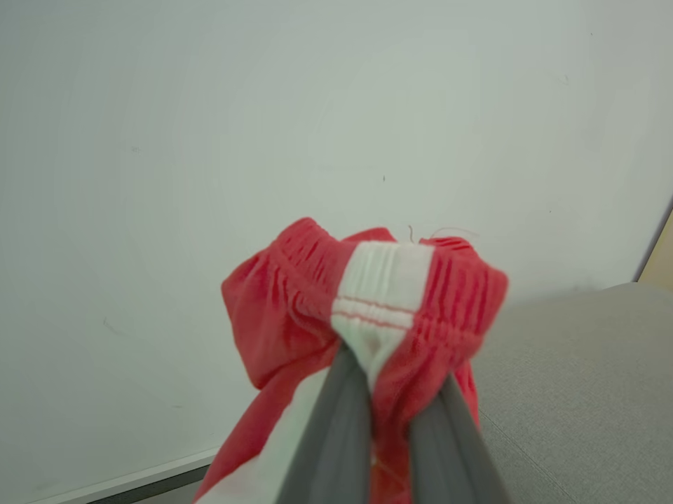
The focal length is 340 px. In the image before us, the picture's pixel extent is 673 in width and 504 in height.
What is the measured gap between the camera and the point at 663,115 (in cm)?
94.3

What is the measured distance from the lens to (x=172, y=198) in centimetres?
47.7

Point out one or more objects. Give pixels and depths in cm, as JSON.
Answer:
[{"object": "waistband", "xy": [378, 295], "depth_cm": 7.5}]

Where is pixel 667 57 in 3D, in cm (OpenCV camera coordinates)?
(92.1, -55.3, 83.1)

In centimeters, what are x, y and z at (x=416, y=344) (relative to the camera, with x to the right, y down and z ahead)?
(1.6, 1.9, 6.7)

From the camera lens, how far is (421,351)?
0.067 meters

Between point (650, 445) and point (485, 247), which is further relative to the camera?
point (485, 247)

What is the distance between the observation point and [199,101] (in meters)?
0.451

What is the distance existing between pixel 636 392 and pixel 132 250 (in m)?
0.784

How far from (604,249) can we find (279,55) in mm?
1216

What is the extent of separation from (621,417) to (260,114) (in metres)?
0.673

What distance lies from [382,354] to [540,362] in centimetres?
60.6

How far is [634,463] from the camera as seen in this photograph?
37.0 centimetres

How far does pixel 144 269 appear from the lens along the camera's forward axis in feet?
1.622

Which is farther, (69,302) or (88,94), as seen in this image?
(69,302)

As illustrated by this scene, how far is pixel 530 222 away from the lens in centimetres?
83.9

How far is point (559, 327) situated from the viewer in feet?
2.130

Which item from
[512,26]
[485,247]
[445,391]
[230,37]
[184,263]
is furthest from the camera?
[485,247]
